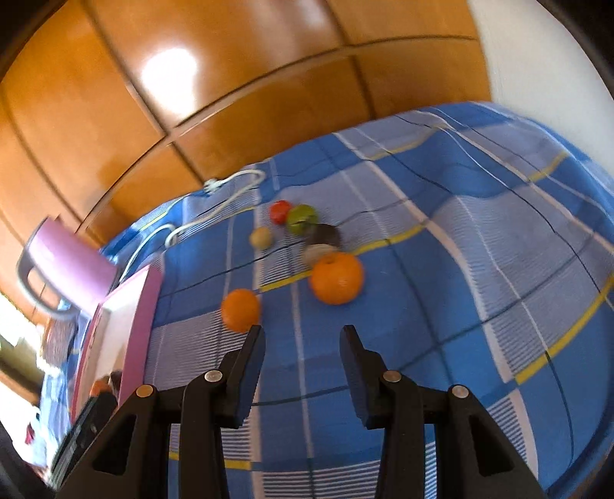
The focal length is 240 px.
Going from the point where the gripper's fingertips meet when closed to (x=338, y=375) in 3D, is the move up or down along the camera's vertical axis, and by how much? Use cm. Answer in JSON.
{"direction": "down", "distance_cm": 3.4}

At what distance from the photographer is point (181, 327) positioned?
0.234 meters

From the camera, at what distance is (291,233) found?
0.859ft

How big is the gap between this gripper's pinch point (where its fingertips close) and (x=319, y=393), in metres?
0.047

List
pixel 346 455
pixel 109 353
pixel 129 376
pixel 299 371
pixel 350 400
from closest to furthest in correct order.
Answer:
pixel 346 455
pixel 350 400
pixel 299 371
pixel 129 376
pixel 109 353

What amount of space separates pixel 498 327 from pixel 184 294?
0.318 meters

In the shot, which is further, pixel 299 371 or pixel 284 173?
pixel 284 173

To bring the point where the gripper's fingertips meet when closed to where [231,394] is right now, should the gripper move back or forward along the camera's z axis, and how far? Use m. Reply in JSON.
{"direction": "back", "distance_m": 0.060}

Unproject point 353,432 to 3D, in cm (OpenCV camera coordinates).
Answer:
(3.0, 9.7, 11.2)

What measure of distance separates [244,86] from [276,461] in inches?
20.36

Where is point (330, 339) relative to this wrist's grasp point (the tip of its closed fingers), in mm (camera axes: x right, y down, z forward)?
(20, 15, 34)

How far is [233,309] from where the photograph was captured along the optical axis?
0.185 metres

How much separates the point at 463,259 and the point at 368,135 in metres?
0.300

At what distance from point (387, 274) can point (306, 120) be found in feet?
1.224

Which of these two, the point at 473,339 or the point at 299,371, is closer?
the point at 473,339

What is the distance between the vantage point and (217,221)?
1.108 ft

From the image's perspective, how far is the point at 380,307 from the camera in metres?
0.162

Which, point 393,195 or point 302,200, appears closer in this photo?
point 393,195

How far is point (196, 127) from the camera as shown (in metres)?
0.371

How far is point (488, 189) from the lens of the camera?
183mm

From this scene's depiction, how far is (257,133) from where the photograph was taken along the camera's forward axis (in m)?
0.405

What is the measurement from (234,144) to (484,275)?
0.462m

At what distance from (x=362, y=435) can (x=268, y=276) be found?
0.547ft

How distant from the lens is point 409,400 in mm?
61

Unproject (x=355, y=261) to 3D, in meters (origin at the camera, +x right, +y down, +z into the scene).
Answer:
(0.039, -0.005, 0.170)

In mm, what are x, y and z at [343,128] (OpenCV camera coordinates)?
(85, -285, 419)

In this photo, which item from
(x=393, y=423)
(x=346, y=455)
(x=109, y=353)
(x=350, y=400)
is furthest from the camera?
(x=109, y=353)
